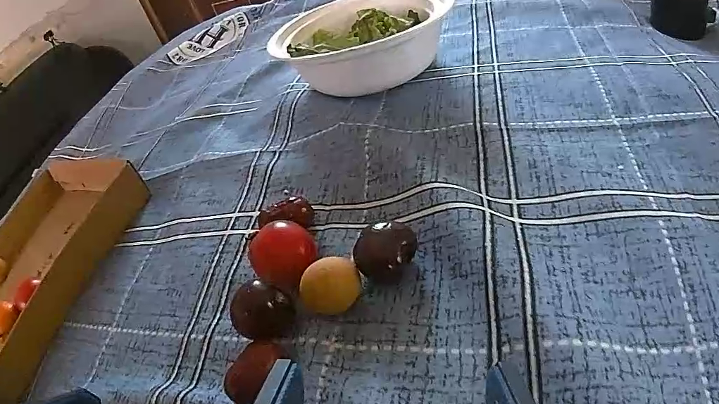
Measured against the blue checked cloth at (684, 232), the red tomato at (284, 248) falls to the left in the image.
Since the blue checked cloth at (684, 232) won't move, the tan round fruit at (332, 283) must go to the right in the image to meet it.
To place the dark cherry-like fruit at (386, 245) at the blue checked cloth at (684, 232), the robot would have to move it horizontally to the right in the image.
